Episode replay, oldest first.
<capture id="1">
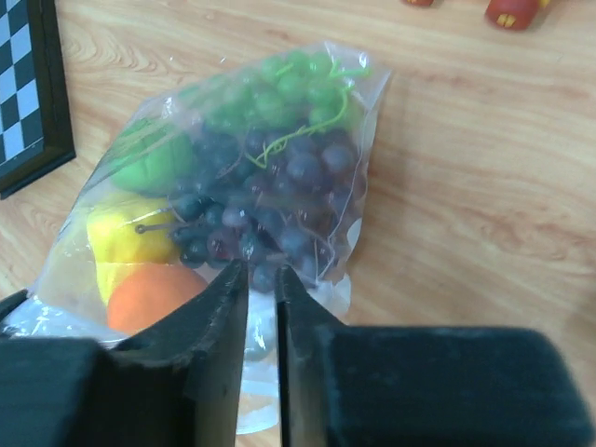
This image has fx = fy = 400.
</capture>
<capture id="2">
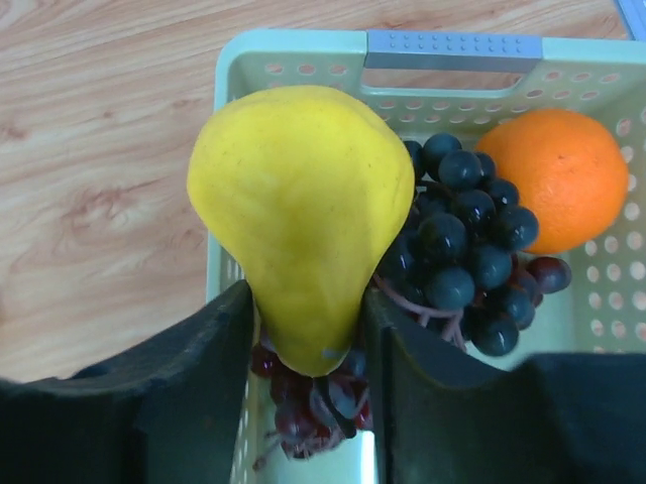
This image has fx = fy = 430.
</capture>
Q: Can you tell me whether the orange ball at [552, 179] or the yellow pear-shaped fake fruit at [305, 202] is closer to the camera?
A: The yellow pear-shaped fake fruit is closer to the camera.
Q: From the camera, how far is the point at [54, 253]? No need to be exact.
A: Somewhere near 25 cm.
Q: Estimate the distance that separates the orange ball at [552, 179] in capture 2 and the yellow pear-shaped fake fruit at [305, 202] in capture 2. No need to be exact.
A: roughly 14 cm
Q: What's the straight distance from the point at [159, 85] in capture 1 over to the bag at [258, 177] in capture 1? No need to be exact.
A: 20 cm or so.
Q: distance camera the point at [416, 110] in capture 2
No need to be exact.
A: About 24 cm.
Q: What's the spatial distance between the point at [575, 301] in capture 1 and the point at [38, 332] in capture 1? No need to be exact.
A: I get 28 cm.
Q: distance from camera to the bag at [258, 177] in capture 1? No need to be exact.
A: About 26 cm.
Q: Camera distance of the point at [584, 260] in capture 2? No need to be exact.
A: Roughly 25 cm from the viewpoint.
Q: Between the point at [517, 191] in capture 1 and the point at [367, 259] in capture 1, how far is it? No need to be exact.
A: Close to 10 cm.
